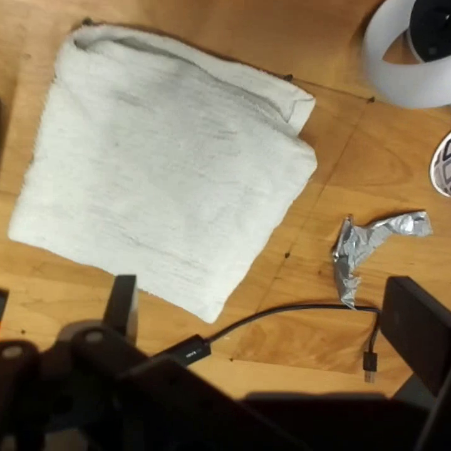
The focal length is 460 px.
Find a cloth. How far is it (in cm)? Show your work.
Location: (171, 170)
Edges: (43, 115), (282, 216)
Size in pixels = √((282 - 43)² + (216 - 115)²) = 259 px
True size ≈ 20.1 cm
Distance from the camera = focal length · true size / size in pixels = 460 · 20.1 / 259 = 35.7 cm
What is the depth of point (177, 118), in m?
0.327
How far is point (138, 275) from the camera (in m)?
0.406
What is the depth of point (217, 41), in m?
0.311
